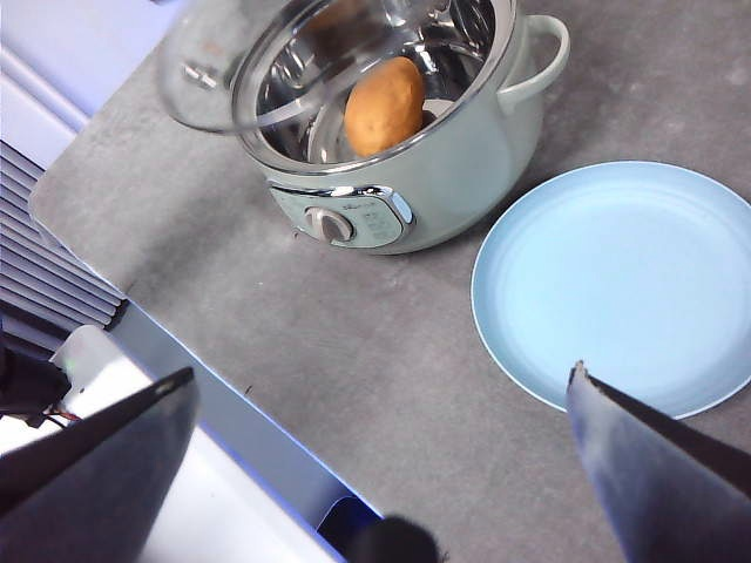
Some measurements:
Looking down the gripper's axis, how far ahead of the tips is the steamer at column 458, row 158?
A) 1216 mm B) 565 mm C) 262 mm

C)

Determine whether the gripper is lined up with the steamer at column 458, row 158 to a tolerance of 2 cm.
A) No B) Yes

A)

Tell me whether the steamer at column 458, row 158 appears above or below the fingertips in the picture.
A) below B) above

B)

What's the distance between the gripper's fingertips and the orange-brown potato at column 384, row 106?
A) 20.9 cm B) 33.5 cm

B)

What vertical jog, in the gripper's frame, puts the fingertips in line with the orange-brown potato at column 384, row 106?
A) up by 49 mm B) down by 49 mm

A)

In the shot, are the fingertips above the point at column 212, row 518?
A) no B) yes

B)

